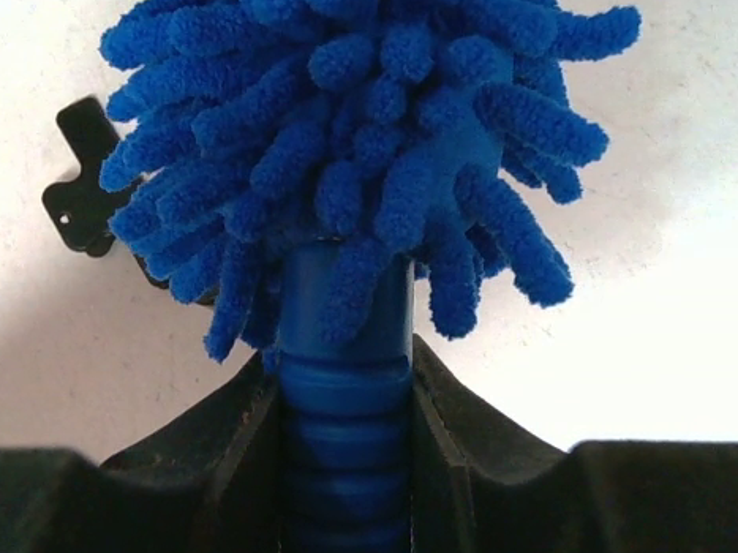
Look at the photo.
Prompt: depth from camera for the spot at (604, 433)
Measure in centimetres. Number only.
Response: 25.2

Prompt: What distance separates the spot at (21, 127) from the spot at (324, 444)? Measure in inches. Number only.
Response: 11.0

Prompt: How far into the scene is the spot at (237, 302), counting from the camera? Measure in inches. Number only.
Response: 4.6

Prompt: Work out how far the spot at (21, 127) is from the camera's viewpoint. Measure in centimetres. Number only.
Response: 30.6

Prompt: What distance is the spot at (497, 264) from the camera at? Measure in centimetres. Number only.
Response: 12.1

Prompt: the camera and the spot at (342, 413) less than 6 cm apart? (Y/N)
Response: N

